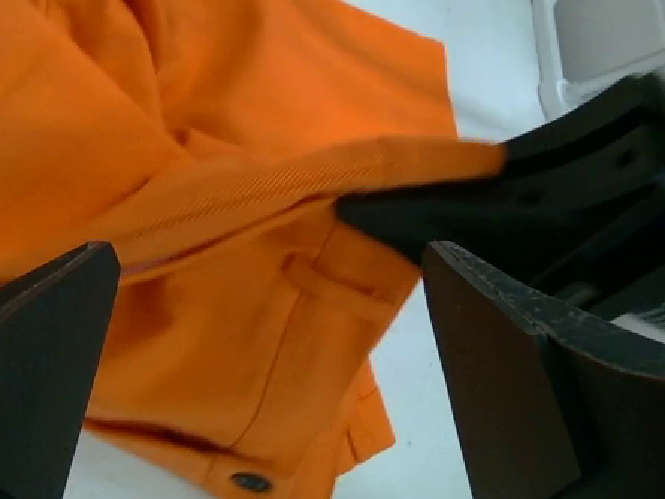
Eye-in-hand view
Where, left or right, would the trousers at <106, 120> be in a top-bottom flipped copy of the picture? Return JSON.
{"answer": "left"}

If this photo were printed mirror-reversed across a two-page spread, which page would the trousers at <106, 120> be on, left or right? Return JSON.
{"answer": "right"}

